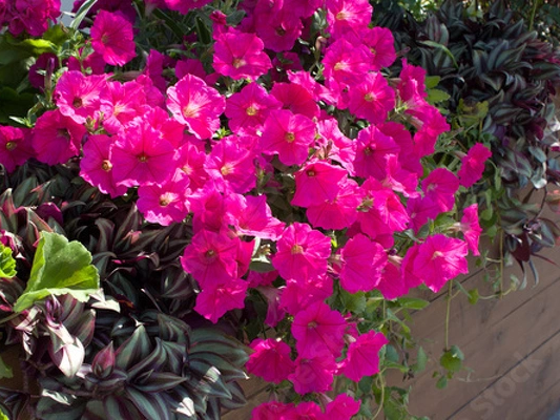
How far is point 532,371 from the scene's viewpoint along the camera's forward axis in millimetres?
2192

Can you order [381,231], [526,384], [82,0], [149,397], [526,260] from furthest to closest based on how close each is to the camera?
[526,384], [526,260], [82,0], [381,231], [149,397]

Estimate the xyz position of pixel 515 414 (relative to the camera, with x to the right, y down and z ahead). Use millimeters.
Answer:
(696, 605, 2226)

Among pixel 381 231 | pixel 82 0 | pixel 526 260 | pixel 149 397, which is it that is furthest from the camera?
pixel 526 260

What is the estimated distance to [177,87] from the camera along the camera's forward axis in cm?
111

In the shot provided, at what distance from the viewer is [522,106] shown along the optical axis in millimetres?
1762

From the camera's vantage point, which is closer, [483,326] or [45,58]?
[45,58]

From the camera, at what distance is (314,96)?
1.21 meters

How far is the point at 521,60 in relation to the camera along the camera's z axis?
1829mm

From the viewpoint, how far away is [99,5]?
4.79 ft

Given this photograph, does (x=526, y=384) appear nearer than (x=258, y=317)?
No

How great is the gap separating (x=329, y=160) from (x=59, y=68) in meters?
0.51

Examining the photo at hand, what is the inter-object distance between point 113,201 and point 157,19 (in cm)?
46

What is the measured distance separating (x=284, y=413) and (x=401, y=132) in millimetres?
501

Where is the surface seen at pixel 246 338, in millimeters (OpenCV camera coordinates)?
(-54, 205, 1192)

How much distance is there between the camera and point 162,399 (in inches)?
36.4

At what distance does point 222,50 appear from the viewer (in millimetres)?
1213

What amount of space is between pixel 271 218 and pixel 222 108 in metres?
0.21

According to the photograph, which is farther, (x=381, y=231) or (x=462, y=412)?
(x=462, y=412)

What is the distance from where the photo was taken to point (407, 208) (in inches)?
50.4

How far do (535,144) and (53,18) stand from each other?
3.71 ft

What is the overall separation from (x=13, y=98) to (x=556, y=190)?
4.36 feet

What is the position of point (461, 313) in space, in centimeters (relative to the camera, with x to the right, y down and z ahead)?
(44, 25, 181)
